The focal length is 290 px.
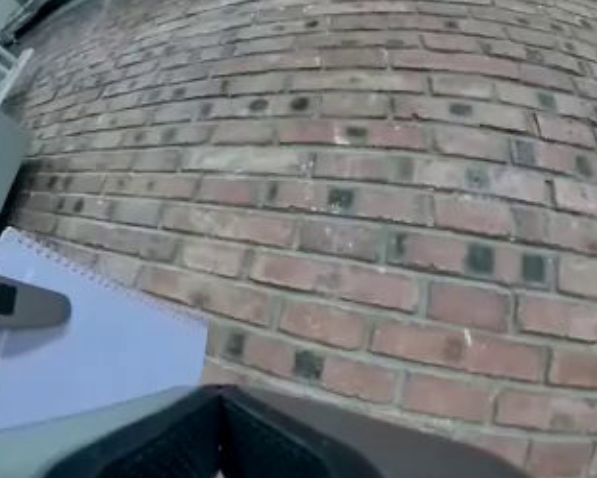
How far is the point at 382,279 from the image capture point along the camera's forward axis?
0.388 m

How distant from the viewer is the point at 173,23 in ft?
2.235

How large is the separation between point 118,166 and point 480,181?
0.665 metres

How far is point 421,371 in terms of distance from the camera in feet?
1.135

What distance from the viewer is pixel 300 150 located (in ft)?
1.533

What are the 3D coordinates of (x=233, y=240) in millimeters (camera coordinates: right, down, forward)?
(-99, 3, 436)

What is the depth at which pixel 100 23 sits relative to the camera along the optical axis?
824 mm

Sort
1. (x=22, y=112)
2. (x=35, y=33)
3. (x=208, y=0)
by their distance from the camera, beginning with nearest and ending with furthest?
(x=208, y=0) < (x=22, y=112) < (x=35, y=33)

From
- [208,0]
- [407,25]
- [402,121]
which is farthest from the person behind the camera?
[208,0]

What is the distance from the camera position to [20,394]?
132 millimetres

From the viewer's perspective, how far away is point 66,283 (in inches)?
6.99

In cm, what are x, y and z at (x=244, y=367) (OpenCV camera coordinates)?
(-6.8, 17.8, 37.4)

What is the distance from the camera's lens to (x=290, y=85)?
20.32 inches

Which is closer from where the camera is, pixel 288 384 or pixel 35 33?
pixel 288 384

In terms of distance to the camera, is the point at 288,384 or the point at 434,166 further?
the point at 434,166

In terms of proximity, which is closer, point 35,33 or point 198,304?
point 198,304

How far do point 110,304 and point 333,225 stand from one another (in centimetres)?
30.5

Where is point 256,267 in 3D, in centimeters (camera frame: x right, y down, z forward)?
(-6.0, 4.2, 41.7)

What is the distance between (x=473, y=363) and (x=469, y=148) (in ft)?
0.982

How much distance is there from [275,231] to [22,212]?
72.7cm

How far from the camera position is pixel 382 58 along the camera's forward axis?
50.4 cm

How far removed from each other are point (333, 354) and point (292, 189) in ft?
0.801

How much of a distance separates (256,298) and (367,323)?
0.502 ft
